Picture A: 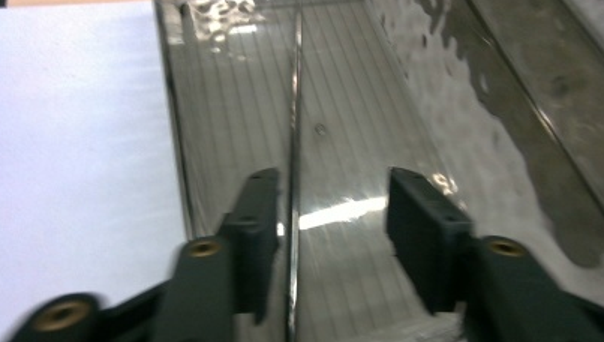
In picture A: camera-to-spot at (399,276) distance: 180 millimeters
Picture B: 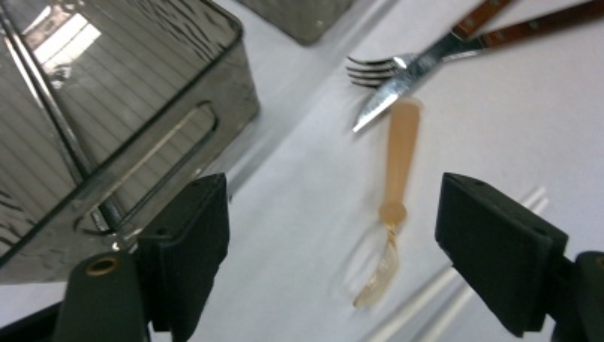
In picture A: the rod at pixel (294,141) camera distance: 206 millimeters
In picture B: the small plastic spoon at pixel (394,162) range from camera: 194 millimeters
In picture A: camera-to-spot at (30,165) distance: 184 millimeters
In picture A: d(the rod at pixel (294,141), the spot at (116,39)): 145 millimeters
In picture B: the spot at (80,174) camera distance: 212 millimeters
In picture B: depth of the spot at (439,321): 179 millimeters
